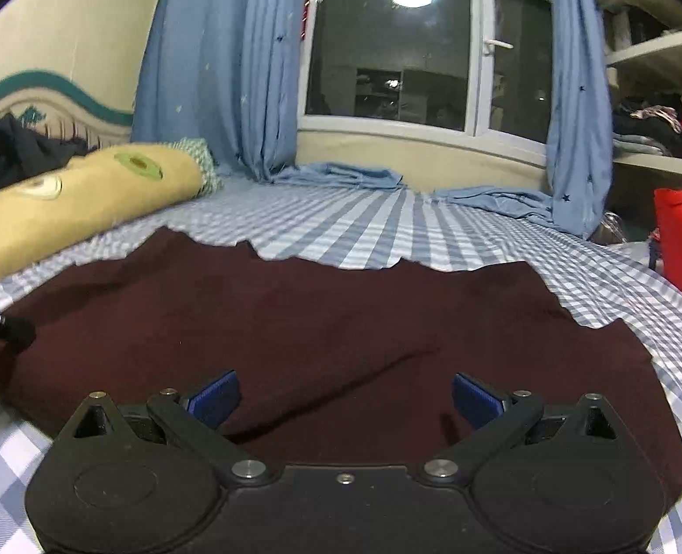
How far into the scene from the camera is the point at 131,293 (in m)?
0.240

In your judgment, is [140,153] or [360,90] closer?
[140,153]

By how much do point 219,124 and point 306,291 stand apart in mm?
1384

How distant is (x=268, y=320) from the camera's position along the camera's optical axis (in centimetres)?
24.3

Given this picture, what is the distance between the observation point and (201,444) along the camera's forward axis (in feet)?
0.199

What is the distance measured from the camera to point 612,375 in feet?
0.588

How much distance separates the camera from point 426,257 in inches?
20.07

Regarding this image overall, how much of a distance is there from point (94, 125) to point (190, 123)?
1.683 feet

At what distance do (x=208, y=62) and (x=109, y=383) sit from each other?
1.606 meters

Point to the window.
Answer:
[385, 58]

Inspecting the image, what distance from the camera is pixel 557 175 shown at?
1030mm

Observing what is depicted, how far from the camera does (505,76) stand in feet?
3.901

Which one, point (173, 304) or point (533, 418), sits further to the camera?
point (173, 304)

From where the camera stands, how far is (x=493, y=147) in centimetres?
126.2

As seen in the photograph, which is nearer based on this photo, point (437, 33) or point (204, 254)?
point (204, 254)

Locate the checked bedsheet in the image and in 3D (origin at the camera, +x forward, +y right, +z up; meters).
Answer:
(364, 229), at (0.640, 0.046, 0.093)

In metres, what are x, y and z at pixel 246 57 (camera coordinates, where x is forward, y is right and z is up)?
(1.121, -0.401, 0.941)

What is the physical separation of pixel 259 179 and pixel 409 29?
1.051 metres

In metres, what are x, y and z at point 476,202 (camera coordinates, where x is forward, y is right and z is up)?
(1.171, 0.523, 0.294)
